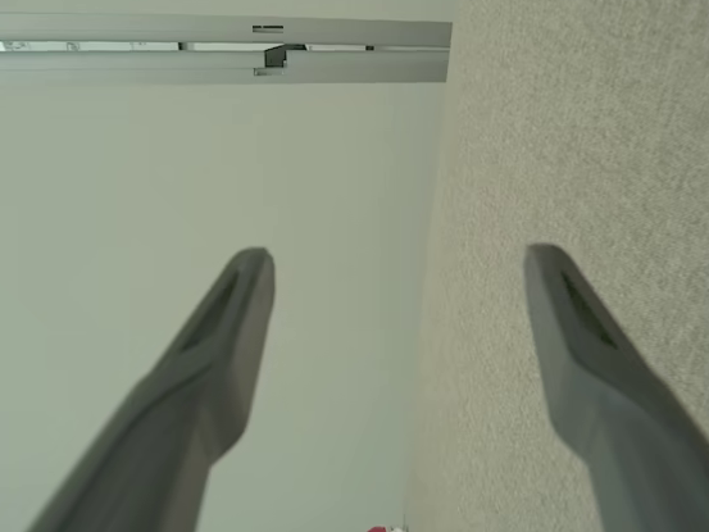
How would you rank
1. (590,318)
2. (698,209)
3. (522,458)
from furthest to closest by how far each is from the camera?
(522,458) > (698,209) > (590,318)

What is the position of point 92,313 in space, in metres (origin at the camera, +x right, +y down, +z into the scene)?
(-0.361, 0.065, 0.889)

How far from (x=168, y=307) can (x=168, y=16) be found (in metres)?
0.398

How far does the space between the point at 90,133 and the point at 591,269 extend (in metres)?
0.681

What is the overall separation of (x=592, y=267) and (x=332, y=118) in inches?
23.31

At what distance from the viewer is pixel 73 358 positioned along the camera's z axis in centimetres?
92.9

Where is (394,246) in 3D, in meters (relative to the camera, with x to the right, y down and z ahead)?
(0.056, -0.027, 0.881)

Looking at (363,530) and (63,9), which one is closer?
(63,9)

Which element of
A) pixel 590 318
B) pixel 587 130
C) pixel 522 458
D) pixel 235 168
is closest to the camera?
pixel 590 318

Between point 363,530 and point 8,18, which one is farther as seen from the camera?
point 363,530

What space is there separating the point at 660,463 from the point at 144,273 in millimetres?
853

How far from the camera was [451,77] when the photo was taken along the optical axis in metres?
0.400

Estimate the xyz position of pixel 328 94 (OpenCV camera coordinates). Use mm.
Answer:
(-31, -208, 753)

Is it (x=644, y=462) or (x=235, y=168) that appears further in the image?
(x=235, y=168)

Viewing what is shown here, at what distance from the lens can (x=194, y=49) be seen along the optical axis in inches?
28.06

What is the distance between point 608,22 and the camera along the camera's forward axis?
0.196 metres

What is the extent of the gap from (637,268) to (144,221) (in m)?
0.725

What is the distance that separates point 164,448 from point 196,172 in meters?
0.750

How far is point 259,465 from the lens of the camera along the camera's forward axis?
1091mm

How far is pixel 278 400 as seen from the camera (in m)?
1.018

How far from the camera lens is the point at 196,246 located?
84.8 cm

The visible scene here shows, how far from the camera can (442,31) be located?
0.730 m

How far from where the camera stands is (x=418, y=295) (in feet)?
3.059
